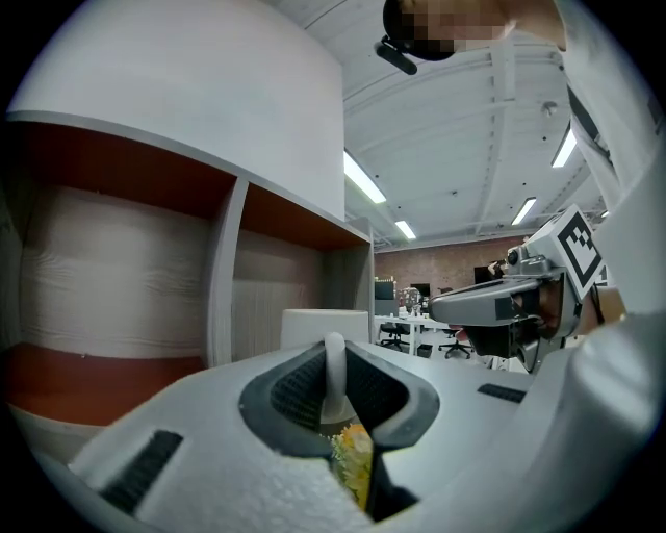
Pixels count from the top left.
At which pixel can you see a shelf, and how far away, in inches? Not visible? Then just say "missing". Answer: [225, 274], 4.1 in
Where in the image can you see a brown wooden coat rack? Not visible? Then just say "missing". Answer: missing
